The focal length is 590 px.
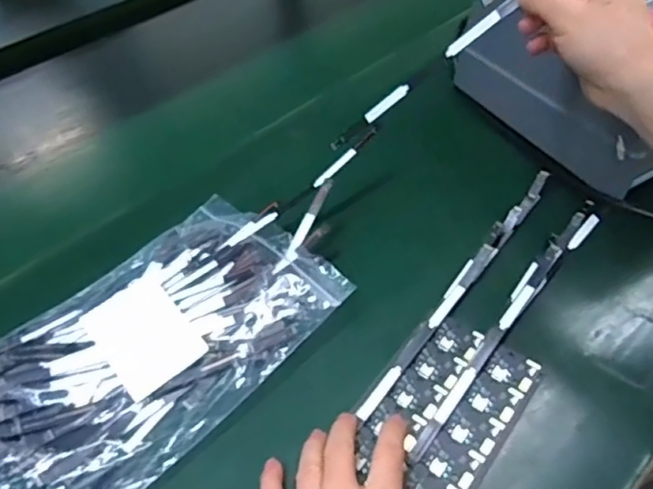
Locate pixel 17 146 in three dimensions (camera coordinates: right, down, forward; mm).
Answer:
(-1228, -392, 2446)

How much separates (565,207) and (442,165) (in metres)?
0.129

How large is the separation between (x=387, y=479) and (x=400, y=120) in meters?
0.379

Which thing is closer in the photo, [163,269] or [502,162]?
[163,269]

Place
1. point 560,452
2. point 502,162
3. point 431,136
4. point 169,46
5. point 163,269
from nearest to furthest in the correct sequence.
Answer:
point 560,452 → point 163,269 → point 502,162 → point 431,136 → point 169,46

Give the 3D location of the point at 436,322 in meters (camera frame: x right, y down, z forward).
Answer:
(0.068, 0.048, 0.364)

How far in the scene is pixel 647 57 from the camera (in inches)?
10.58

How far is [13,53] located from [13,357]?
1.359 metres

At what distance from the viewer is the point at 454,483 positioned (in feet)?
0.982

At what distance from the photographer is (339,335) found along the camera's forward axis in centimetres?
37.6

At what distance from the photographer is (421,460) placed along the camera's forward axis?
1.017ft

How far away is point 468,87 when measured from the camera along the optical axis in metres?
0.515

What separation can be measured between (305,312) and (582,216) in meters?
0.208

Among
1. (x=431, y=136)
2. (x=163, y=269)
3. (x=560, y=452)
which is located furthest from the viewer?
(x=431, y=136)

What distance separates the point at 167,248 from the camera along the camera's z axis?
1.419 ft

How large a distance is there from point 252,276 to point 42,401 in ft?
0.448

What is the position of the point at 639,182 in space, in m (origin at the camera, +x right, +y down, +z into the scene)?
(0.215, -0.043, 0.394)

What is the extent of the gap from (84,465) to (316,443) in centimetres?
12.5

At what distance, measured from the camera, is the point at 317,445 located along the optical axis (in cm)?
30.6

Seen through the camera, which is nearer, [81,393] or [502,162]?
[81,393]

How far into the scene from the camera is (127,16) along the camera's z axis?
1545 millimetres

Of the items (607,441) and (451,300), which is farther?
(451,300)

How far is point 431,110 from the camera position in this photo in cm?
55.0
